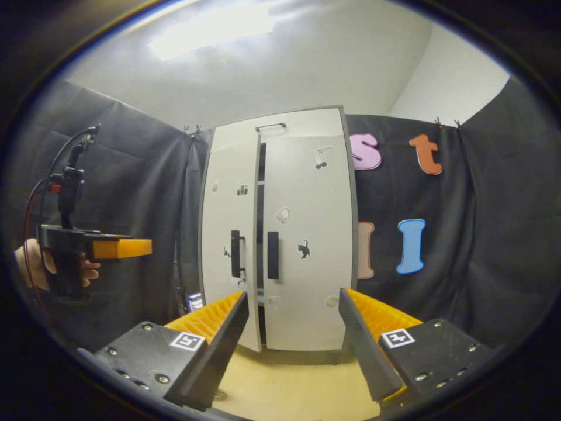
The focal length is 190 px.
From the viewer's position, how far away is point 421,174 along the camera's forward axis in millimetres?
775

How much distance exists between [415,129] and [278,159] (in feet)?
3.020

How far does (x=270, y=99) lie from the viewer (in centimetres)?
192.6

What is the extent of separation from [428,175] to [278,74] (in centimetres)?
182.1

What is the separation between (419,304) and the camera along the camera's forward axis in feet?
2.258

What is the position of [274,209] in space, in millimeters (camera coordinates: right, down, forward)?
(-19, -5, 563)

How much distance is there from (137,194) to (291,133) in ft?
2.789

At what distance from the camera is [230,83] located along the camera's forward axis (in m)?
1.589

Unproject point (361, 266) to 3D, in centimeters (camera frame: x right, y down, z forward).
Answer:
(39.3, 30.9, 81.5)

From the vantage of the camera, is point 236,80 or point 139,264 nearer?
point 139,264

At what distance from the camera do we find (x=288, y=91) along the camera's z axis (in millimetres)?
1779

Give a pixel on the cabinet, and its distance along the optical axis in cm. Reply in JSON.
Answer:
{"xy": [279, 228], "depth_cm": 54.7}

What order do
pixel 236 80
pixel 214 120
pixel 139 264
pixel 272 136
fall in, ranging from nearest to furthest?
pixel 272 136, pixel 139 264, pixel 236 80, pixel 214 120

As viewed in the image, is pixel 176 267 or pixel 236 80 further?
pixel 236 80

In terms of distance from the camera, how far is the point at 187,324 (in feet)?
0.274

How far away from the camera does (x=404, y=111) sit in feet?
4.925

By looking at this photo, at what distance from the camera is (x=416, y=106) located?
1228mm

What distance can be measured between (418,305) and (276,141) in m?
1.151
